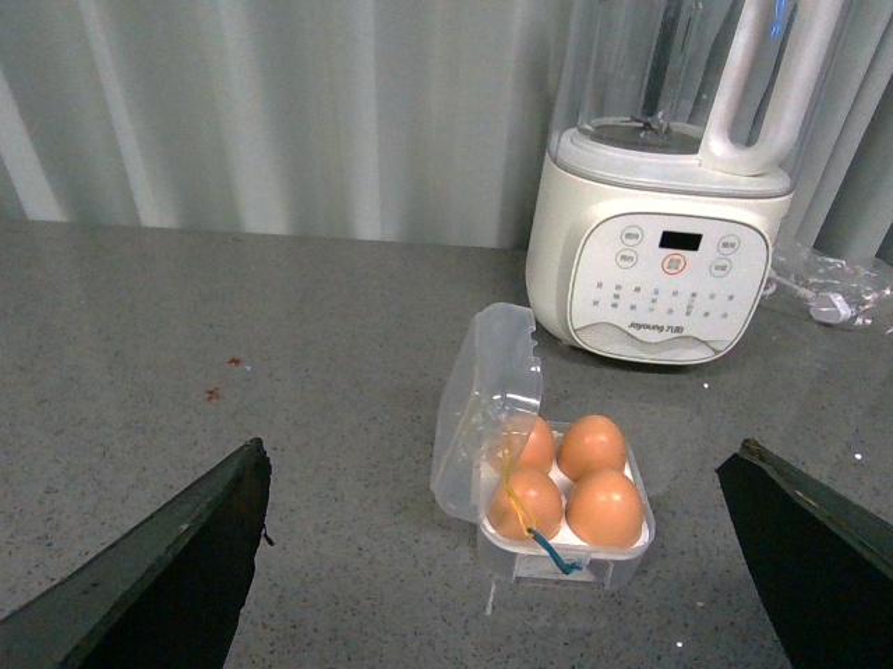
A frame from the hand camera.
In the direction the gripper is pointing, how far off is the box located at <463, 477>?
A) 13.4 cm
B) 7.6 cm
A)
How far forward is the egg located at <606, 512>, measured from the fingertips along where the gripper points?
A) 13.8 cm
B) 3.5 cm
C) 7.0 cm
A)
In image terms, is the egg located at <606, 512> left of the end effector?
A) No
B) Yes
A)
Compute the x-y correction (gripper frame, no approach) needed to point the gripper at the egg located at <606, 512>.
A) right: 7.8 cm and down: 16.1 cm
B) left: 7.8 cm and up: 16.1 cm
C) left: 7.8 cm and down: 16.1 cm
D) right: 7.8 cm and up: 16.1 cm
A)
